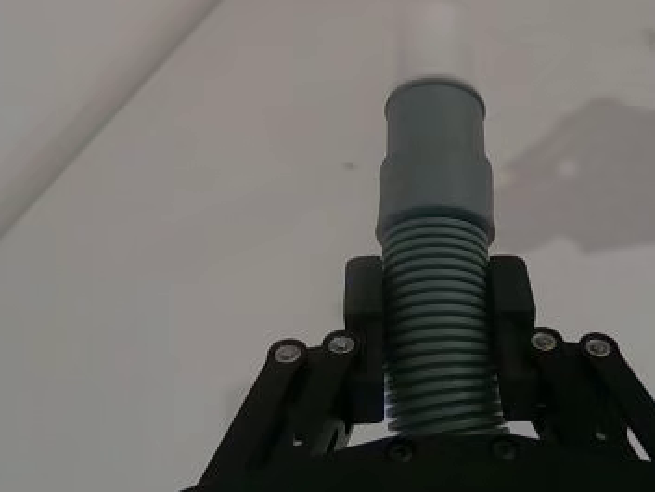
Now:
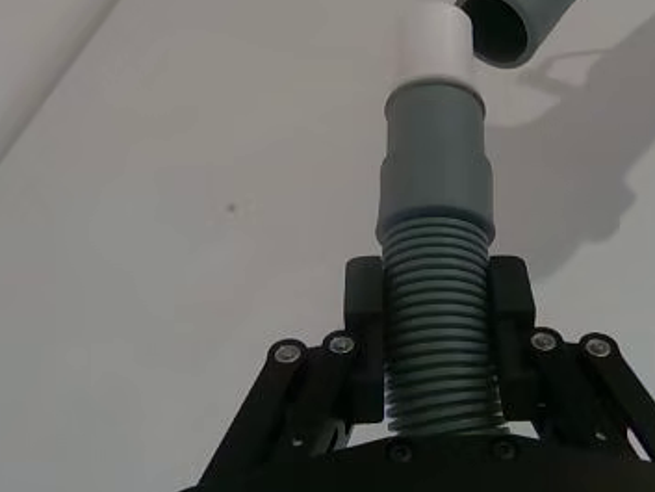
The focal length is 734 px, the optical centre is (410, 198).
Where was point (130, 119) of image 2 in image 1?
[269, 69]
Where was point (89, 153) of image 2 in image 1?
[227, 96]
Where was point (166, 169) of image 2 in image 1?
[298, 120]
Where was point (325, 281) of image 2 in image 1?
hidden
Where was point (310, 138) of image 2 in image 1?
hidden
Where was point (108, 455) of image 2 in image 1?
[215, 382]
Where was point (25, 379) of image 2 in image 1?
[145, 298]
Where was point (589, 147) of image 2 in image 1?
out of view
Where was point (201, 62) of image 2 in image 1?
[342, 22]
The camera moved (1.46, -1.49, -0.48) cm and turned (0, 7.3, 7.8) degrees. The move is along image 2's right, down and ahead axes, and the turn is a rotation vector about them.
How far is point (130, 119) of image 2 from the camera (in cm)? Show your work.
Same point in image 1: (269, 69)
Lens distortion: small
Corrected for the turn = (269, 69) rotated by (0, -7.3, -7.8) degrees = (152, 92)
Shift in y = 92 - 119 = -27 px
Pixels from centre = 92 - 198 = -106 px
Depth = (focal length × move down - pixels from centre × move ahead) / shift = (734 × (-1.49) - (-106) × (-0.48)) / (-27) = (-1093.66 - 50.88) / (-27) = -1144.54 / (-27) = 42.4 cm
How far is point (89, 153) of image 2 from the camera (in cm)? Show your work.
Same point in image 1: (227, 96)
Lens distortion: small
Corrected for the turn = (227, 96) rotated by (0, -7.3, -7.8) degrees = (111, 125)
Shift in y = 125 - 153 = -28 px
Pixels from centre = 125 - 198 = -73 px
Depth = (focal length × move down - pixels from centre × move ahead) / shift = (734 × (-1.49) - (-73) × (-0.48)) / (-28) = (-1093.66 - 35.04) / (-28) = -1128.7 / (-28) = 40.3 cm
